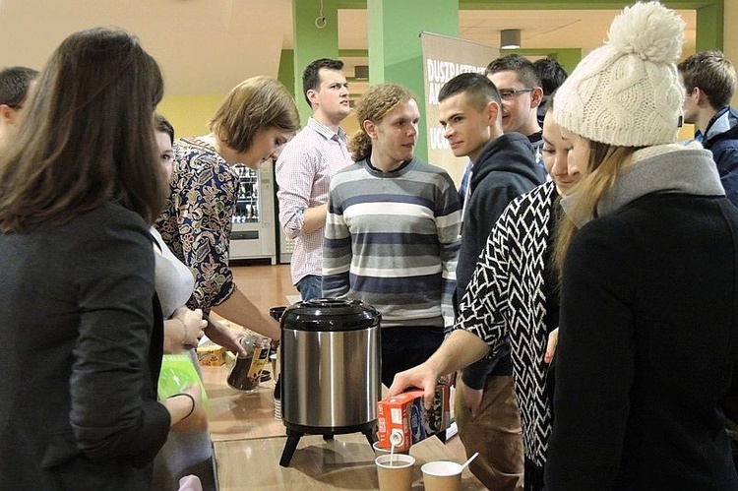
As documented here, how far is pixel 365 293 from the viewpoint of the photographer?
111 inches

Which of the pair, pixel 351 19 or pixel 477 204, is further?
pixel 351 19

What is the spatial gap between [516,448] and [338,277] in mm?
904

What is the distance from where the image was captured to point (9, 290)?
1178 mm

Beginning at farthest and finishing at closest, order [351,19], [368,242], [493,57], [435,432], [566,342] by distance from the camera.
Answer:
[351,19]
[493,57]
[368,242]
[435,432]
[566,342]

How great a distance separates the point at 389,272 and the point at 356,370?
1108 mm

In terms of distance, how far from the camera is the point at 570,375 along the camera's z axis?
1.16 metres

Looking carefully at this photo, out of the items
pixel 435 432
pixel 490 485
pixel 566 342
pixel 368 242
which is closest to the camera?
pixel 566 342

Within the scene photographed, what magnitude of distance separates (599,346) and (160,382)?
85 centimetres

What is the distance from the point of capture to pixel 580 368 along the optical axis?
1.15m

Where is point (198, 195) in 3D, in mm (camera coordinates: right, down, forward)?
(-476, -140, 2225)

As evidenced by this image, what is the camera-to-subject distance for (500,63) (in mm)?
3424

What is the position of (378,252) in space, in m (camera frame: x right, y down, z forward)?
(0.03, 0.02, 2.81)

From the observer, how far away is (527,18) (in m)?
9.84

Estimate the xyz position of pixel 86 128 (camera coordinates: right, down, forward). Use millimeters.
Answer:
(-438, -181, 1233)

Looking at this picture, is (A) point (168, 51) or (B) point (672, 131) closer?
(B) point (672, 131)

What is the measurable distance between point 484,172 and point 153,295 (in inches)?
56.3

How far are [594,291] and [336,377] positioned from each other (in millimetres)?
704

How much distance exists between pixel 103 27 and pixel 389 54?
3.14 meters

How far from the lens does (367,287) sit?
9.27 feet

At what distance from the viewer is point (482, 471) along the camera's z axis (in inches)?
89.7

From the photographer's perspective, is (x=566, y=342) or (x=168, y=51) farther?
(x=168, y=51)

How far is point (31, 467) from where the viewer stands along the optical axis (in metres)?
1.19
